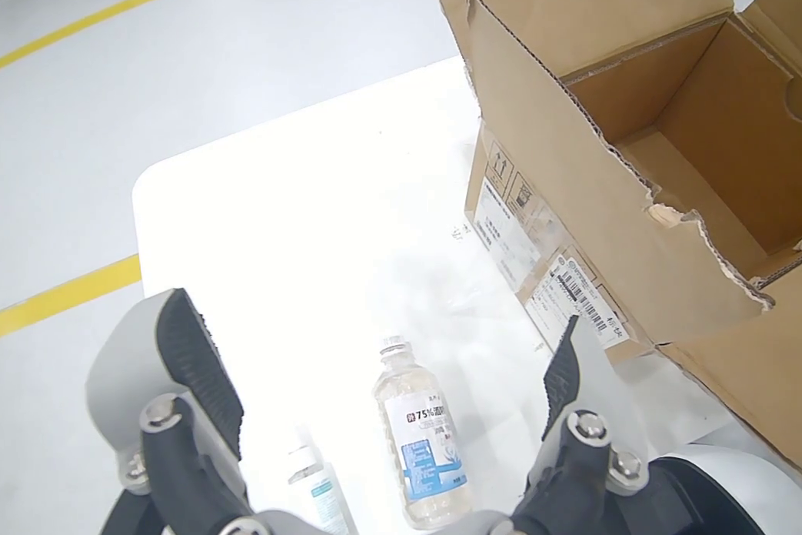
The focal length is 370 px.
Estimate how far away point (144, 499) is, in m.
0.08
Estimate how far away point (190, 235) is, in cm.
49.4
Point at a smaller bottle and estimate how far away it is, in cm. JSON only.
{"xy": [321, 502], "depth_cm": 35.0}
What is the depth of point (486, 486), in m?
0.37
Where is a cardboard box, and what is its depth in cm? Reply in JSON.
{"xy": [707, 152], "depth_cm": 43.1}
